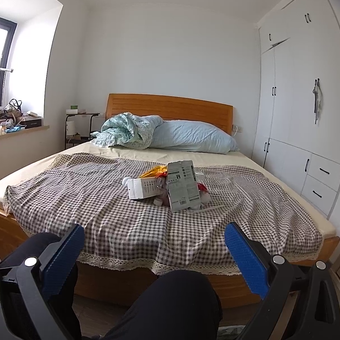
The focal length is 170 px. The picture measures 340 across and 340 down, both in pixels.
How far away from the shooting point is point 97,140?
154.5 cm

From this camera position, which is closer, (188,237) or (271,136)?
(188,237)

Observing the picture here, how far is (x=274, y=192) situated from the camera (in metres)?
0.861

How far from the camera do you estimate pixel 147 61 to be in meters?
2.081

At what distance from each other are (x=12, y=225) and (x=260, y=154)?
2602 millimetres

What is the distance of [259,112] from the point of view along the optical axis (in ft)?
7.405

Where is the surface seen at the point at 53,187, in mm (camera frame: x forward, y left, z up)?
(599, 484, -71)

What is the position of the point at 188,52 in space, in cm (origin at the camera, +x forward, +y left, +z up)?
(203.9, -28.9, 167.1)

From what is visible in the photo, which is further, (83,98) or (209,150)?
(83,98)

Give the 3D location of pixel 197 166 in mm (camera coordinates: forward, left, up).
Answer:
(1187, -191, 23)

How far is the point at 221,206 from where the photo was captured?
68.1cm

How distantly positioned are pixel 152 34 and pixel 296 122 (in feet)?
7.173

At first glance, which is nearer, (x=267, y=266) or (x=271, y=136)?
(x=267, y=266)

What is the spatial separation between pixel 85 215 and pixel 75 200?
10.6 centimetres

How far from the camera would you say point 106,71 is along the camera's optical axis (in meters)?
2.100

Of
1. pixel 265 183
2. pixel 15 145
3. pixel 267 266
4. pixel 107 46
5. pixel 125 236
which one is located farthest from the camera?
pixel 107 46

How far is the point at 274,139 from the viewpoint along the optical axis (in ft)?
6.067

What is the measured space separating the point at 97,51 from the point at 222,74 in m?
1.863

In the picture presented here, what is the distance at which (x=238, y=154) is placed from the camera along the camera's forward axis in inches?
70.87

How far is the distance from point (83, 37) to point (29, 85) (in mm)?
1211

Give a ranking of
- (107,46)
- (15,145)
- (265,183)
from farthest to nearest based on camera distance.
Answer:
(107,46)
(15,145)
(265,183)

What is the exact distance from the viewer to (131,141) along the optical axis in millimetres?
1435

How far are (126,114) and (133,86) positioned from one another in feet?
3.079
